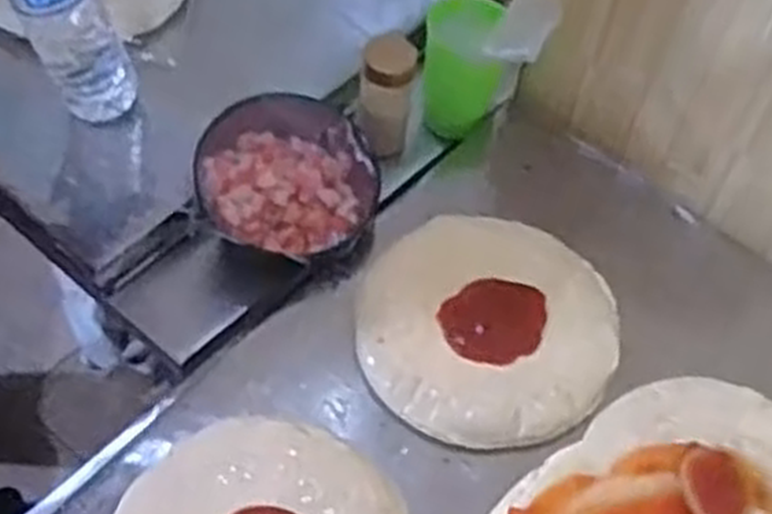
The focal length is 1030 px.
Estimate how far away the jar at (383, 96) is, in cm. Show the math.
Endpoints: (395, 31), (377, 159)
Real size ≈ 11.2 cm
Size in pixels = √((395 − 377)² + (159 − 31)²) = 129 px
Distance from the camera = focal length × real size / size in pixels = 1030 × 11.2 / 129 = 89.4 cm
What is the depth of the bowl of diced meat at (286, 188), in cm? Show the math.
Endpoints: (192, 178), (380, 178)
Real size ≈ 15.3 cm
Size in pixels = 380 − 192 = 188 px
Distance from the camera = focal length × real size / size in pixels = 1030 × 15.3 / 188 = 83.8 cm
